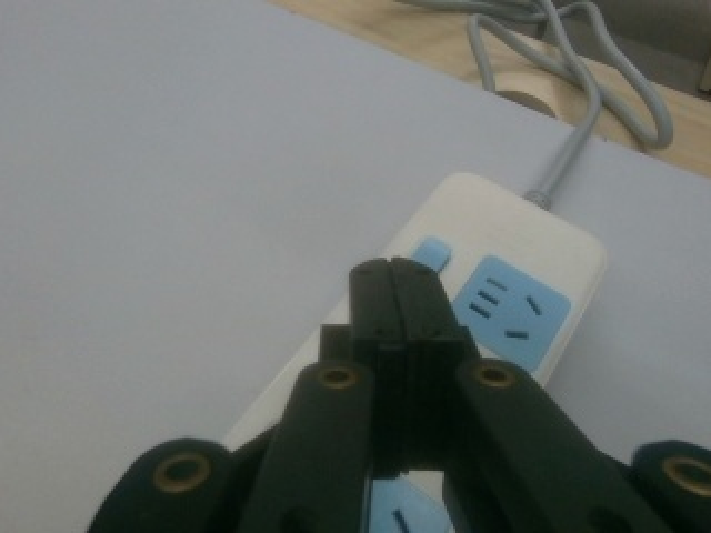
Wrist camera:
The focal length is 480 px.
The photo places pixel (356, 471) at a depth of 2.1 inches.
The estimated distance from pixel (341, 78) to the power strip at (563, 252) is 6.3 inches.
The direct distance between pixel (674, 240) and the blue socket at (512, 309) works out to 4.5 inches.
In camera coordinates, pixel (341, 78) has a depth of 10.6 inches.
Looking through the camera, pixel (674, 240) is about 8.8 inches away.
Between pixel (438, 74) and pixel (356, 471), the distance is 10.4 inches.
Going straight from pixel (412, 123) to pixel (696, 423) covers 7.1 inches.
